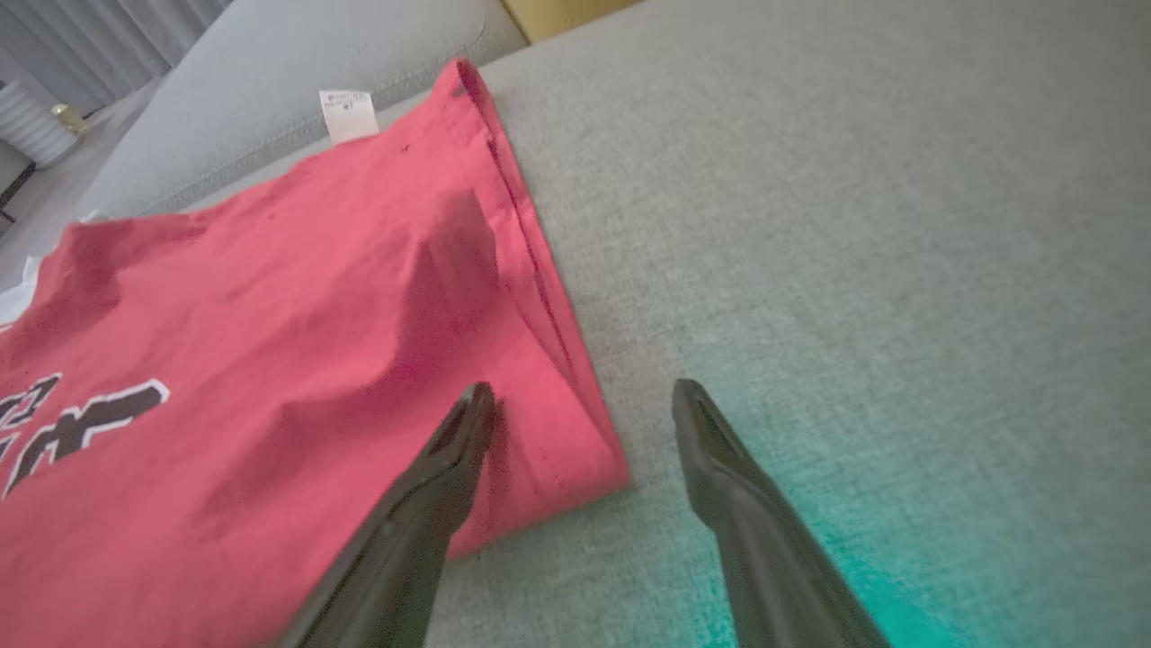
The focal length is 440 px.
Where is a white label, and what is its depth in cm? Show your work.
Position in the image: (349, 111)
Opposite edges: (324, 118), (373, 106)
Apparent size = sqrt((373 - 324)^2 + (118 - 106)^2) = 50 px
Actual size ≈ 2.5 cm
Distance from the camera = focal length * actual size / apparent size = 440 * 2.5 / 50 = 22.0 cm
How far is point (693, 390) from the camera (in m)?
0.10
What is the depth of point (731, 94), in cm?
17.1
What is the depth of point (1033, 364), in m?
0.09
